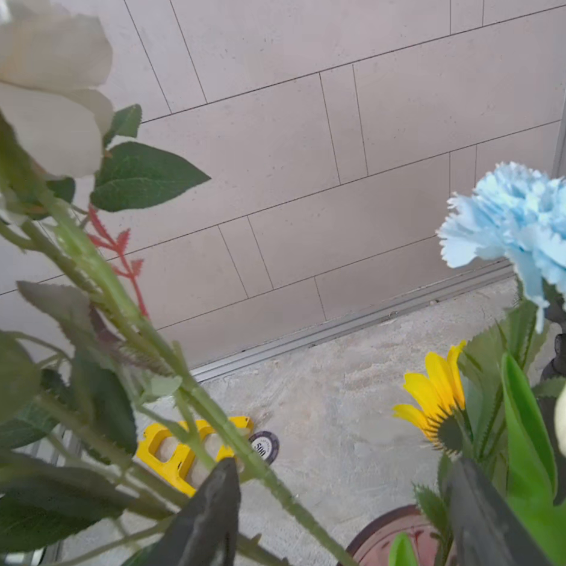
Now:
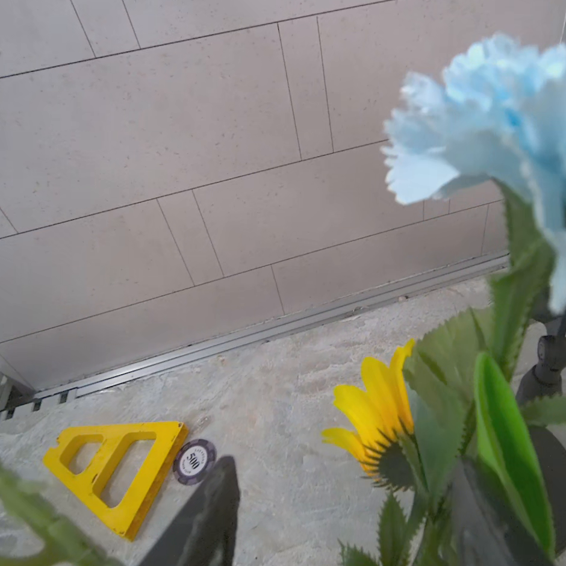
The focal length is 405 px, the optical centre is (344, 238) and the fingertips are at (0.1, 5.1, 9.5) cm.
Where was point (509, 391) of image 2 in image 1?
[524, 377]
